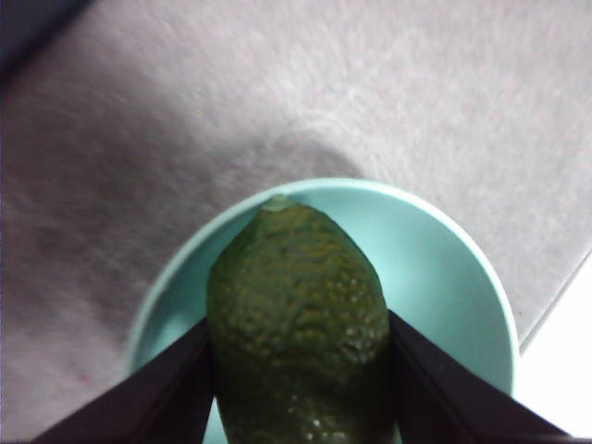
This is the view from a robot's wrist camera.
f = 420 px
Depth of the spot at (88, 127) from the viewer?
It's about 0.159 metres away.
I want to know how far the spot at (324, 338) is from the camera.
The camera is 0.098 metres from the spot at (324, 338).
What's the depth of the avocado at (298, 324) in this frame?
I'd estimate 0.099 metres.
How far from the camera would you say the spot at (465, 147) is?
It's 0.199 metres away.
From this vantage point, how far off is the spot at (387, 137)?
About 0.189 metres.
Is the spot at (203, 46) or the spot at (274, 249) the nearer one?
The spot at (274, 249) is the nearer one.
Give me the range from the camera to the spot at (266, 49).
Somewhere near 0.176 metres.
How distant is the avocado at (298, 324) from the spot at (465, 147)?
Around 0.140 metres, point to point.
